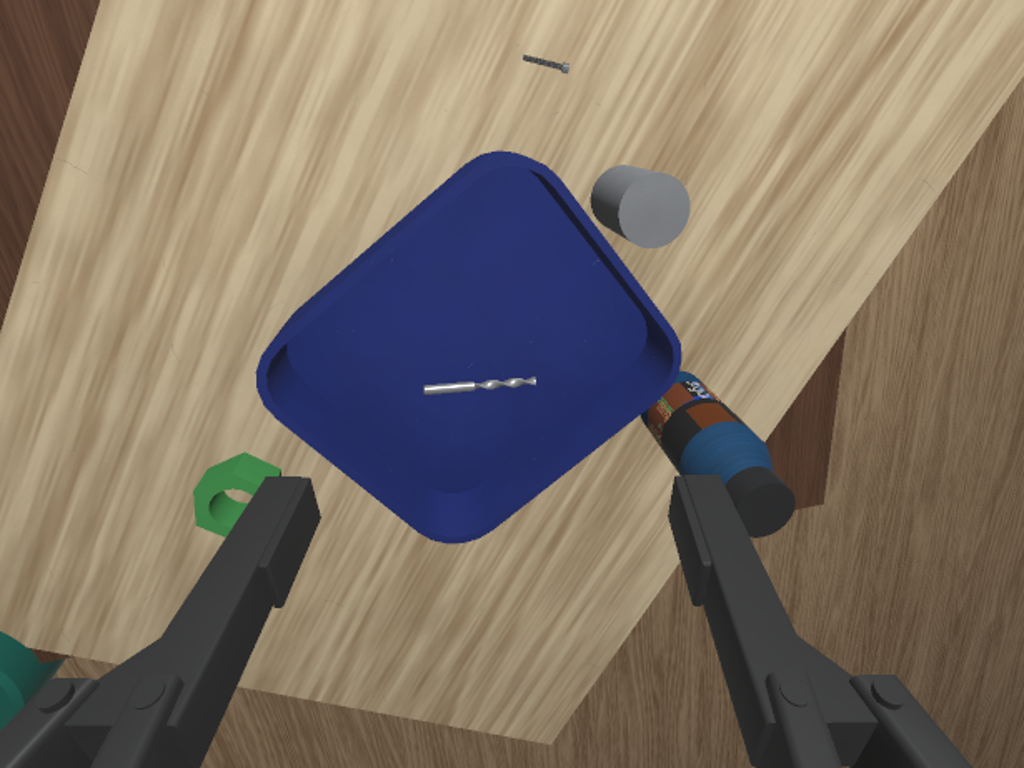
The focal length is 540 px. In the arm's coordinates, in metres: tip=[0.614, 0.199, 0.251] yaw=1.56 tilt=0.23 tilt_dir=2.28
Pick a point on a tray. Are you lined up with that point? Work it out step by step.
Tray: at (477, 325)
Where the gripper would land: (460, 295)
Gap right in the image ≈ 0.008 m
Gap up in the image ≈ -0.018 m
Image right, in the arm's axes = (cos(yaw), sin(yaw)) = (cos(1.56), sin(1.56)) = (0.011, 1.000)
Image up, in the arm's axes = (-sin(yaw), cos(yaw)) = (-1.000, 0.011)
Move = gap right × image right + gap up × image up = 0.008 × (0.011, 1.000) + (-0.018) × (-1.000, 0.011) = (0.018, 0.008) m
Target = tip + move = (0.614, 0.199) + (0.018, 0.008) = (0.632, 0.207) m
Distance to move = √(0.018² + 0.008²) = 0.01970 m
Lined up (within 0.02 m)? 0.01970 < 0.02, so yes
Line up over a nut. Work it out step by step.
Nut: at (228, 477)
Where the gripper would land: (460, 295)
Gap right in the image ≈ -0.126 m
Gap up in the image ≈ -0.087 m
Image right, in the arm's axes = (cos(yaw), sin(yaw)) = (cos(1.56), sin(1.56)) = (0.011, 1.000)
Image up, in the arm's axes = (-sin(yaw), cos(yaw)) = (-1.000, 0.011)
Move = gap right × image right + gap up × image up = -0.126 × (0.011, 1.000) + (-0.087) × (-1.000, 0.011) = (0.086, -0.127) m
Target = tip + move = (0.614, 0.199) + (0.086, -0.127) = (0.700, 0.072) m
Distance to move = √(0.086² + (-0.127)²) = 0.153 m
Lined up to begin with (within 0.02 m)? 0.153 ≥ 0.02, so no
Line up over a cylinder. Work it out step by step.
Cylinder: at (641, 205)
Where the gripper would land: (460, 295)
Gap right in the image ≈ 0.082 m
Gap up in the image ≈ 0.052 m
Image right, in the arm's axes = (cos(yaw), sin(yaw)) = (cos(1.56), sin(1.56)) = (0.011, 1.000)
Image up, in the arm's axes = (-sin(yaw), cos(yaw)) = (-1.000, 0.011)
Move = gap right × image right + gap up × image up = 0.082 × (0.011, 1.000) + 0.052 × (-1.000, 0.011) = (-0.051, 0.083) m
Target = tip + move = (0.614, 0.199) + (-0.051, 0.083) = (0.563, 0.282) m
Distance to move = √((-0.051)² + 0.083²) = 0.097 m
Lined up to begin with (within 0.02 m)? 0.097 ≥ 0.02, so no
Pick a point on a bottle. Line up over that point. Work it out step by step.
Bottle: at (720, 450)
Where the gripper would land: (460, 295)
Gap right in the image ≈ 0.119 m
Gap up in the image ≈ -0.063 m
Image right, in the arm's axes = (cos(yaw), sin(yaw)) = (cos(1.56), sin(1.56)) = (0.011, 1.000)
Image up, in the arm's axes = (-sin(yaw), cos(yaw)) = (-1.000, 0.011)
Move = gap right × image right + gap up × image up = 0.119 × (0.011, 1.000) + (-0.063) × (-1.000, 0.011) = (0.064, 0.118) m
Target = tip + move = (0.614, 0.199) + (0.064, 0.118) = (0.678, 0.317) m
Distance to move = √(0.064² + 0.118²) = 0.134 m
Lined up to begin with (within 0.02 m)? 0.134 ≥ 0.02, so no
